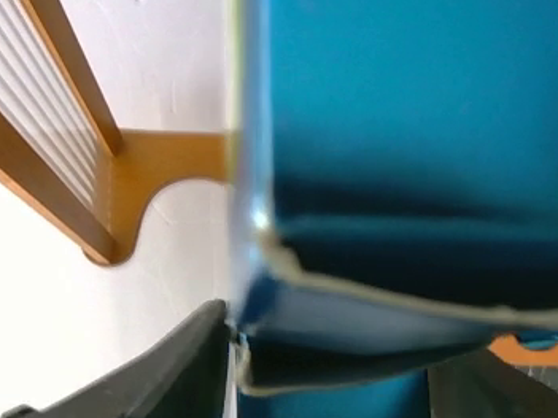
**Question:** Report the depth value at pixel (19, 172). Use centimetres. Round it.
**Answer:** Around 27cm.

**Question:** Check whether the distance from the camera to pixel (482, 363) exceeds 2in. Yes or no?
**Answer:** Yes.

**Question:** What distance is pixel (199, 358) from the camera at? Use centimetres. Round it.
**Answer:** Around 12cm.

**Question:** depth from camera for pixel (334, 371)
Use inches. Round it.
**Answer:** Around 3in.

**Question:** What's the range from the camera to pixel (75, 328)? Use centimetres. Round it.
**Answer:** Around 64cm.

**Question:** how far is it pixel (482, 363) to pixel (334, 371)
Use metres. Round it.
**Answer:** Around 0.03m.

